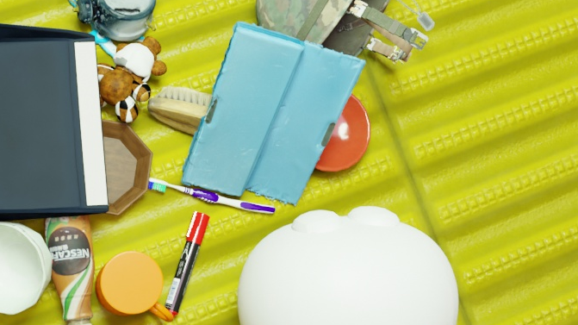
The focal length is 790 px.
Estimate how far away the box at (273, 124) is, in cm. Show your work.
Opposite edges: (296, 38), (238, 196)
Physical size: about 21.6 cm
Apparent size = sqrt((296 - 238)^2 + (196 - 38)^2) = 168 px
Depth = focal length * physical size / apparent size = 790 * 21.6 / 168 = 101.6 cm
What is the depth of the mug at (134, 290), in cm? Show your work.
Opposite edges: (95, 285), (162, 285)
Physical size: about 8.6 cm
Apparent size = 162 - 95 = 67 px
Depth = focal length * physical size / apparent size = 790 * 8.6 / 67 = 101.4 cm
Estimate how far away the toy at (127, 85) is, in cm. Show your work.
Opposite edges: (158, 42), (101, 102)
Physical size: about 11.1 cm
Apparent size = sqrt((158 - 101)^2 + (102 - 42)^2) = 83 px
Depth = focal length * physical size / apparent size = 790 * 11.1 / 83 = 105.7 cm
